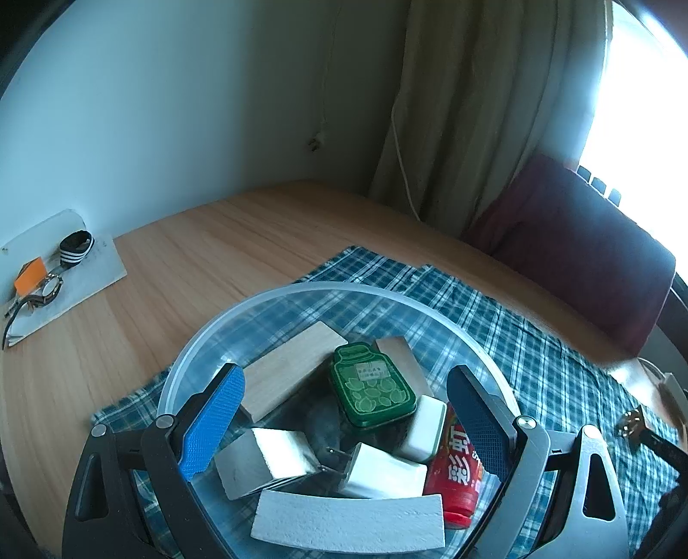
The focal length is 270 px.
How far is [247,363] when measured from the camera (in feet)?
0.586

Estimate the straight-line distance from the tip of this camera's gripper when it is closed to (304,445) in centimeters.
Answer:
6.3

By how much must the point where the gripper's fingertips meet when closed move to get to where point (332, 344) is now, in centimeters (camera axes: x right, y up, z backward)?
(-0.8, -0.5, -6.0)

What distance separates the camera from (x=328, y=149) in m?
0.557

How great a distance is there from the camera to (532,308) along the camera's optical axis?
0.323 meters

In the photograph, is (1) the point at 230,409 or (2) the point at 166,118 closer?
(1) the point at 230,409

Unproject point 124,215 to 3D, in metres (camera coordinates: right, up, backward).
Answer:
(-0.348, 0.119, -0.295)

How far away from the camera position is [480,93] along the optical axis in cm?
41.8

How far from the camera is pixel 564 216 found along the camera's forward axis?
373 mm

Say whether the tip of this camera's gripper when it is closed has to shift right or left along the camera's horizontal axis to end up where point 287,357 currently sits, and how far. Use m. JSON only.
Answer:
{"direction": "left", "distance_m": 0.039}

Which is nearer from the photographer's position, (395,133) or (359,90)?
(359,90)

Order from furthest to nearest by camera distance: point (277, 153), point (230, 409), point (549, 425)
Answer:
point (277, 153) → point (549, 425) → point (230, 409)

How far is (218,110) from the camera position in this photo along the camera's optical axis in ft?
1.066

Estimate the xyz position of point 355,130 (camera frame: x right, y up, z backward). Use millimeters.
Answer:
(29, 403, -575)

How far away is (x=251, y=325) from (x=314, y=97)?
500 millimetres

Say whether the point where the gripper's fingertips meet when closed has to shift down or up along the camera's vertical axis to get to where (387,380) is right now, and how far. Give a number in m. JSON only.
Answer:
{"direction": "down", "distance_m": 0.022}

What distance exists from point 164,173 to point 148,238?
0.118 meters

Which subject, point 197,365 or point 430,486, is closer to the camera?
point 430,486

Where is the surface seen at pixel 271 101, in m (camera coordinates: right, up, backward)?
(-0.136, 0.355, -0.385)

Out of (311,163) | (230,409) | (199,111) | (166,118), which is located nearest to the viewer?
(230,409)

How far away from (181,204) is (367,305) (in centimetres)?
36.5

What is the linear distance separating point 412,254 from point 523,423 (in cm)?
32.4

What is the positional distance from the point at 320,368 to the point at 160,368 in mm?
125

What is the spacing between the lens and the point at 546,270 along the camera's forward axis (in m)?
0.422

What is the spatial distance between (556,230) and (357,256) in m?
0.422

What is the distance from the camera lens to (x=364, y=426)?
0.135 metres

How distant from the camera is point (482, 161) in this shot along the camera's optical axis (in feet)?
1.603
